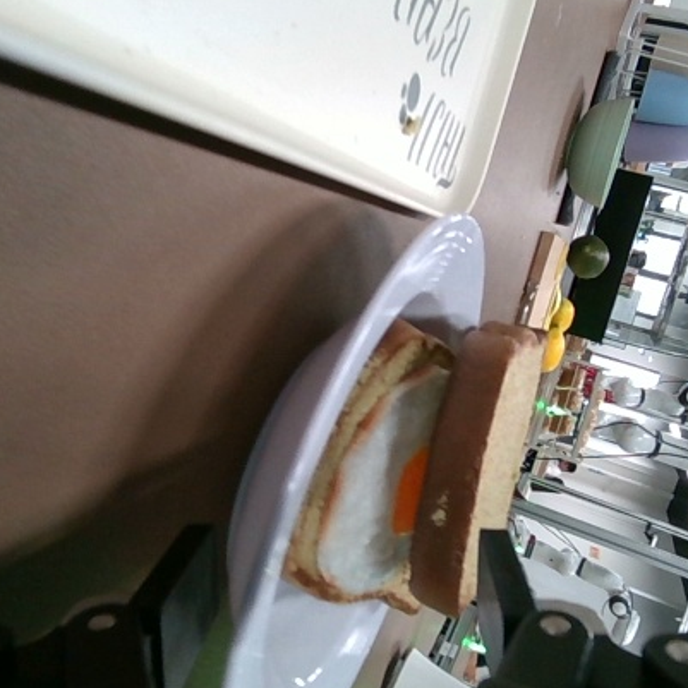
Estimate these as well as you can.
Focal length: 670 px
Operator: Quick one: lateral offset from the jaws to the plate at pixel (299,654)?
Robot: 1.0 inches left
Operator: What is the projected distance from the fingertips to the plate at pixel (299,654) along the approach direction?
Robot: roughly 3.3 inches
Operator: Work out how far left or right the bread at pixel (477,445) is from the claw.
Robot: 1.5 inches right
Operator: How far in front of the tool tip does the bread at pixel (477,445) sit along the approach axis, ignoring sideways offset?
Robot: roughly 2.3 inches
